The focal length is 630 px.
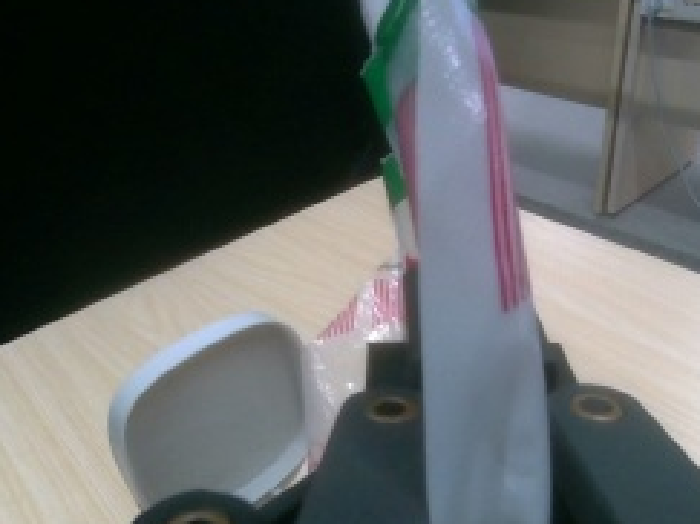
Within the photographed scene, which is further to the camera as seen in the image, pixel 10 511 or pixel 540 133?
pixel 540 133

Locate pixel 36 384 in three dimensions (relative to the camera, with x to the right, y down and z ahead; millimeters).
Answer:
(-231, 91, 480)

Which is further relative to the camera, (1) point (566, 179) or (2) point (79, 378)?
(1) point (566, 179)

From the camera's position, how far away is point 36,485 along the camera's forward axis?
1.310ft

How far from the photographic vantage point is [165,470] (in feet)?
0.699

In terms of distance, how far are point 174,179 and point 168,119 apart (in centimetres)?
7.8

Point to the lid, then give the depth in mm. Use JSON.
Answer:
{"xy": [211, 404], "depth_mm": 218}

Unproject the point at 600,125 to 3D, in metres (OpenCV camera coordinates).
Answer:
(1.018, -0.555, 2.468)

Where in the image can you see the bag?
(456, 205)

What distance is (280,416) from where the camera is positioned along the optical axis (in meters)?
0.244

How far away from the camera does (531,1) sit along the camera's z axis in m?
1.814

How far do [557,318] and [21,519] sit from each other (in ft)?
1.270

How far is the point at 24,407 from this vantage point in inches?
18.16

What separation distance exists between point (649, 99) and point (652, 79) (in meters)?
0.059

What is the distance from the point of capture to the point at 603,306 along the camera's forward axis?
0.494m

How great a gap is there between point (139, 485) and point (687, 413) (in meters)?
0.342

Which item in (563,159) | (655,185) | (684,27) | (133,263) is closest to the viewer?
(133,263)

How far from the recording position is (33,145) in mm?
697

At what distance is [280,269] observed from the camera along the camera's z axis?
0.584 m
